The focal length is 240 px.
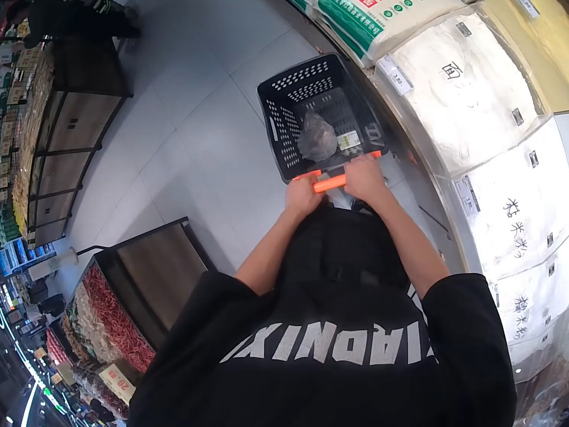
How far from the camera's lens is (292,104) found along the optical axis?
47.72 inches

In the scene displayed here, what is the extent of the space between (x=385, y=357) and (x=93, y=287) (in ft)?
4.754

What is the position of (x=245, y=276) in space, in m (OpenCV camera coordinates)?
(-0.067, 0.110, 0.398)

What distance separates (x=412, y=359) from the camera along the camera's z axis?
0.190 m

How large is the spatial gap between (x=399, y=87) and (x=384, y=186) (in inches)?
9.59

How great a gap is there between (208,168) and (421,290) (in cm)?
152.9

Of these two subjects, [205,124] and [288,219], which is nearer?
[288,219]

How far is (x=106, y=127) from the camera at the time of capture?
1884mm

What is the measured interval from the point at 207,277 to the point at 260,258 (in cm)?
10.7

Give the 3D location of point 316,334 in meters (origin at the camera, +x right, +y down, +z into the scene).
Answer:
(0.034, 0.130, 0.228)

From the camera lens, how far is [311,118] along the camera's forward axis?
119.6 cm

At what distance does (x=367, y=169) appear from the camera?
493 millimetres

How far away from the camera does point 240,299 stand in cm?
35.7

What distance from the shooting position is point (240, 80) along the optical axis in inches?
55.37

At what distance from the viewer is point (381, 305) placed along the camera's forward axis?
30.0 cm

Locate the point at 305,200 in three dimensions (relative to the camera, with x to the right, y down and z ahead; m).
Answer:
(0.049, -0.031, 0.545)

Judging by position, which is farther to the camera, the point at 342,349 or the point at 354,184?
the point at 354,184

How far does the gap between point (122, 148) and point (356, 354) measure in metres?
2.492

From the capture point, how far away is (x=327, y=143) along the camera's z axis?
114.4 cm

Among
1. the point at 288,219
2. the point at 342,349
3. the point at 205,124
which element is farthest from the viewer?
the point at 205,124

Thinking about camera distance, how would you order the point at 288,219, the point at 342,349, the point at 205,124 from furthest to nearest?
the point at 205,124 > the point at 288,219 > the point at 342,349

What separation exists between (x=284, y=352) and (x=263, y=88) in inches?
38.05
